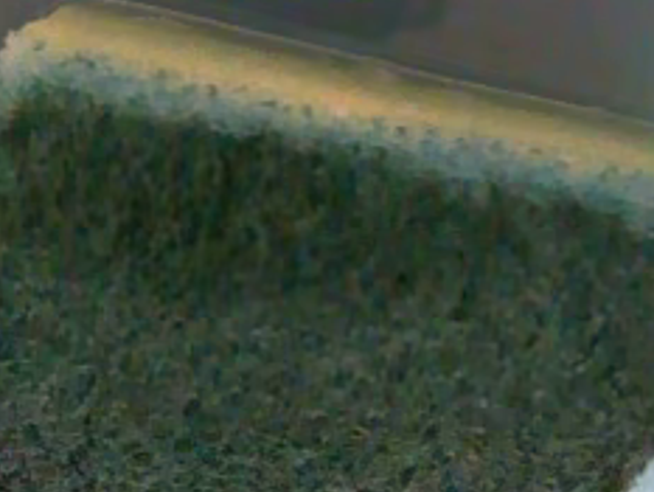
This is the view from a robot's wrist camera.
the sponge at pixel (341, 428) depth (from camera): 7.3 centimeters
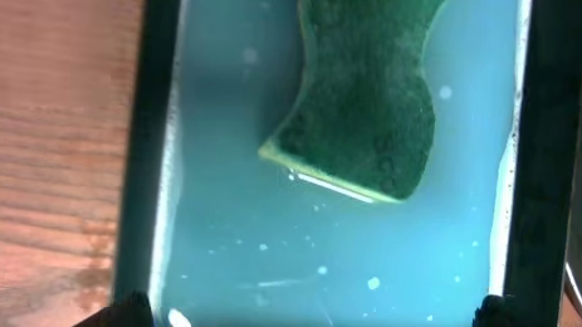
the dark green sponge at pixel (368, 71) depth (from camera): 17.5 centimeters
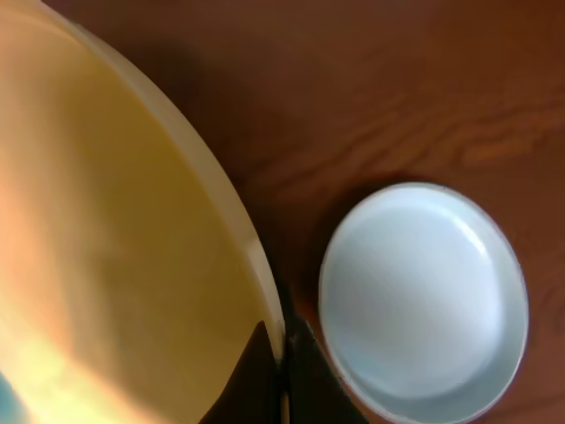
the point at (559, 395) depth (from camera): 34.4 centimeters
